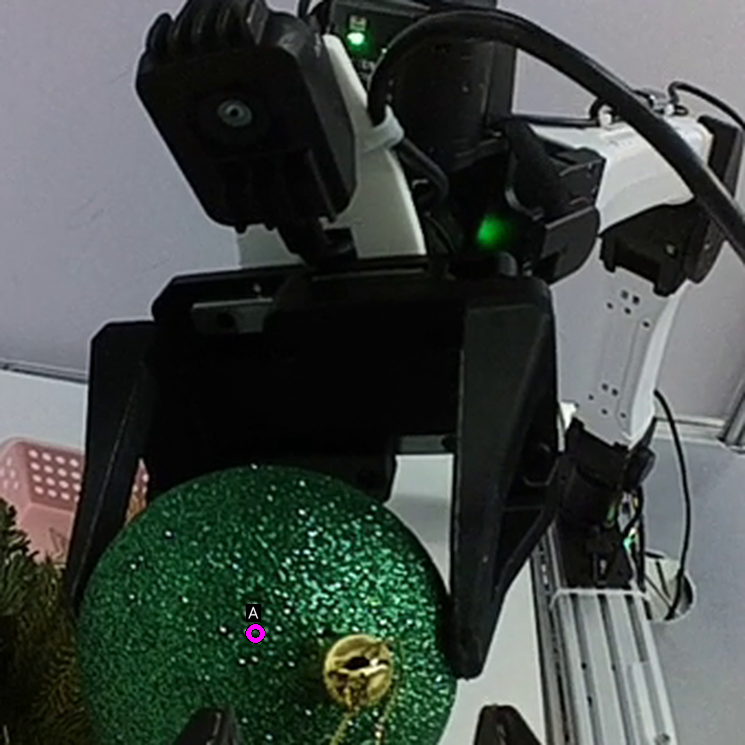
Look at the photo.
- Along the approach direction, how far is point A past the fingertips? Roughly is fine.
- 2 cm
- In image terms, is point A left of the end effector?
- Yes
